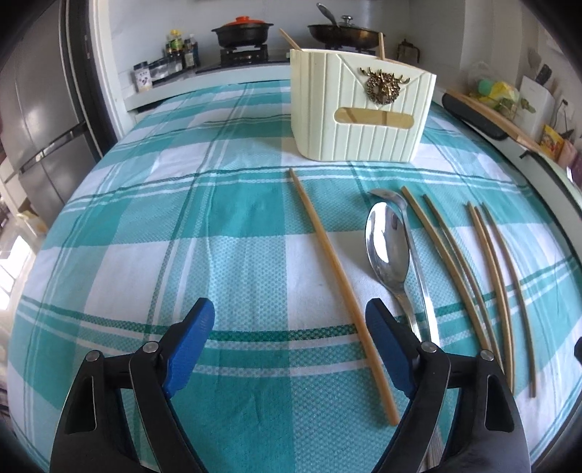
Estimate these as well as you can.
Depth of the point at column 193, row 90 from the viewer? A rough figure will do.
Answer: approximately 21 in
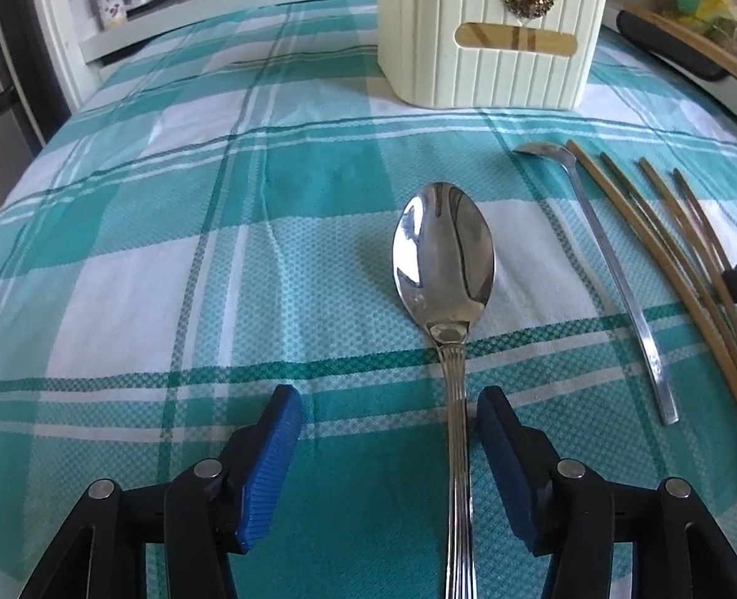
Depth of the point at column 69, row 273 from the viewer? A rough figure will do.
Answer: approximately 7 in
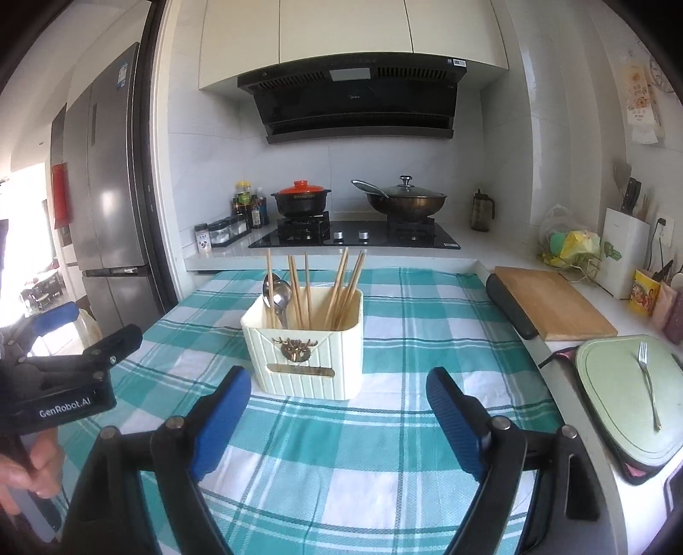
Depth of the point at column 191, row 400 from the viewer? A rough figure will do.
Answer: approximately 14 in
